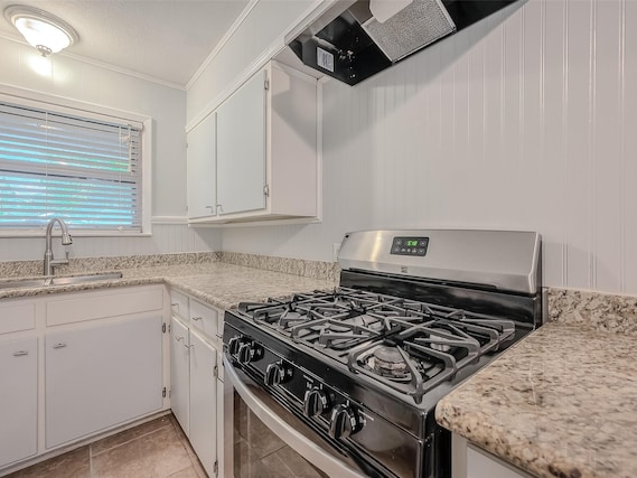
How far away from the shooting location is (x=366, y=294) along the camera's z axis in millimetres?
1264

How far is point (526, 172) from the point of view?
3.28ft

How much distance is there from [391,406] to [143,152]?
8.84 ft

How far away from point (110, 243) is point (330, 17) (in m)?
2.22

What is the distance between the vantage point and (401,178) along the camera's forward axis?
4.40ft

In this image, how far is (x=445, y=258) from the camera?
1084 mm

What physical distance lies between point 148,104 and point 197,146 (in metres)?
0.61

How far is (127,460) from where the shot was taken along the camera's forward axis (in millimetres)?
1653

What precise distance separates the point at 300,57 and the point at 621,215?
3.81 feet

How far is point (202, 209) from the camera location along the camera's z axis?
2.33m

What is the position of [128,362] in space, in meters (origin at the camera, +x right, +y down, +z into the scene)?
(-1.17, 0.75, 1.86)

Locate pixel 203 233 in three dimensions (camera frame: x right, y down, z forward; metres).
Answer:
(-1.07, -0.05, 2.83)

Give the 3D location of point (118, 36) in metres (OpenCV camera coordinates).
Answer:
(-1.32, -1.34, 2.00)

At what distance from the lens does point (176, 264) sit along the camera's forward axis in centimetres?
262

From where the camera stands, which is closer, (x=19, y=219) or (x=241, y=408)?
(x=241, y=408)

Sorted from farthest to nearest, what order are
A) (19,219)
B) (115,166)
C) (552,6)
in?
(115,166)
(19,219)
(552,6)

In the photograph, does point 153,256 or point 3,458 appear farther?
point 153,256

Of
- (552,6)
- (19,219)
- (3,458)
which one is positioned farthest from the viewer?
(19,219)

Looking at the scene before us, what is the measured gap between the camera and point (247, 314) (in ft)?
3.53

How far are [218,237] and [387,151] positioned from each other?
2.00m

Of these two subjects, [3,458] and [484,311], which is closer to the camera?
[484,311]

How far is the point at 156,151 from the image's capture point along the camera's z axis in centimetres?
256

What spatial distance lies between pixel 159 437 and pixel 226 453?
0.98 meters
